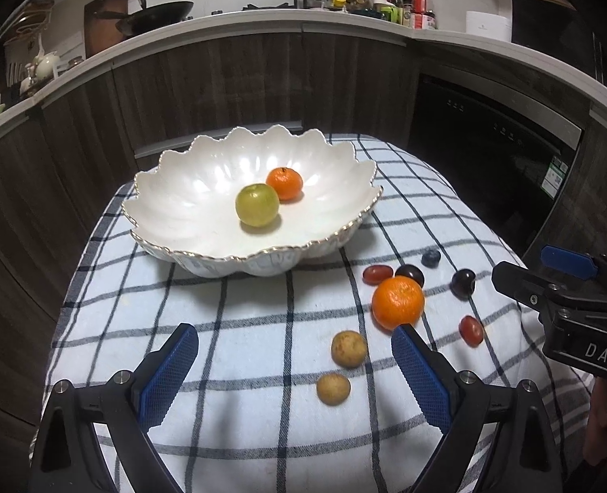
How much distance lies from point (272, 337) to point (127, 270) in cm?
18.2

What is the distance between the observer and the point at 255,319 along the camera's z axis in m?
0.20

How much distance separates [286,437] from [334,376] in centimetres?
5.4

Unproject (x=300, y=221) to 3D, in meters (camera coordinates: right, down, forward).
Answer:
(-0.003, -0.029, 0.280)

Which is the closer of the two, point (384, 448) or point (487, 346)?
point (384, 448)

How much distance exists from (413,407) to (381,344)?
0.192ft

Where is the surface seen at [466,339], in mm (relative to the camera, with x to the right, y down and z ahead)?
(143, 78, 170)

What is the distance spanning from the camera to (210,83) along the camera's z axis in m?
0.58

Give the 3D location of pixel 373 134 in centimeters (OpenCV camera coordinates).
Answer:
(25.6, -40.9, 81.8)

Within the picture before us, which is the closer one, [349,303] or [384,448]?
[384,448]

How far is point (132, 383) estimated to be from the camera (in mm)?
57

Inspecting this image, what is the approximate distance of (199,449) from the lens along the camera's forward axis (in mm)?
114

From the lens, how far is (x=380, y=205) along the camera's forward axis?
316mm

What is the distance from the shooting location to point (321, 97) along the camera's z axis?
690 millimetres

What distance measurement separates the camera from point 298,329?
0.19m

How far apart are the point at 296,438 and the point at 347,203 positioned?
0.24m

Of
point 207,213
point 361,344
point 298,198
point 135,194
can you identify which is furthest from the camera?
point 135,194

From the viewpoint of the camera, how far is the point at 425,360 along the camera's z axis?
7.7 centimetres

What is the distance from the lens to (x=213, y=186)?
0.33 meters

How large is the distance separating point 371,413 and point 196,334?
127 mm

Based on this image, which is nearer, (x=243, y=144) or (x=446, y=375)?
(x=446, y=375)

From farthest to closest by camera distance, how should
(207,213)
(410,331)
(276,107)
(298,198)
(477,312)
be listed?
1. (276,107)
2. (298,198)
3. (207,213)
4. (477,312)
5. (410,331)

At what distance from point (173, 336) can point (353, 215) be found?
0.679 ft
